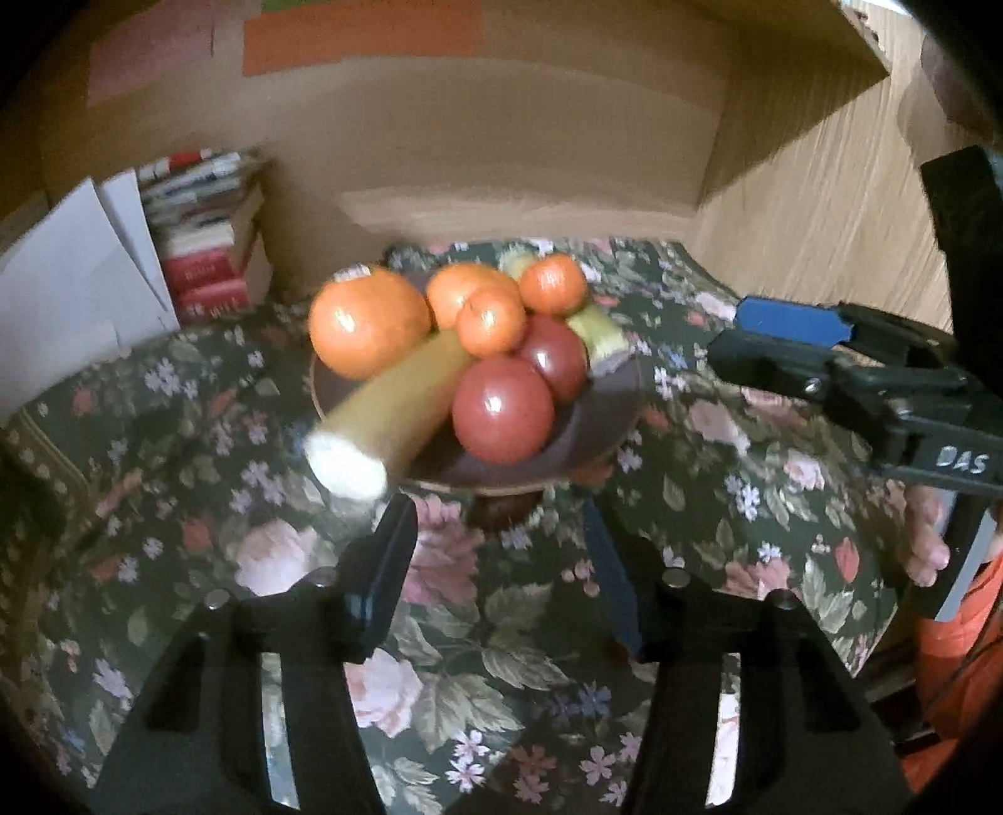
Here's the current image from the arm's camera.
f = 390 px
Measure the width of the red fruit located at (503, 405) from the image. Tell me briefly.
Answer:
Roughly 0.044m.
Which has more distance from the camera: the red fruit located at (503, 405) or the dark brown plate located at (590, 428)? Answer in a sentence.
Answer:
The dark brown plate sits farther back.
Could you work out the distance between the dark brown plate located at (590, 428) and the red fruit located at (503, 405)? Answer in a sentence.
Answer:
I'd say 0.062m.
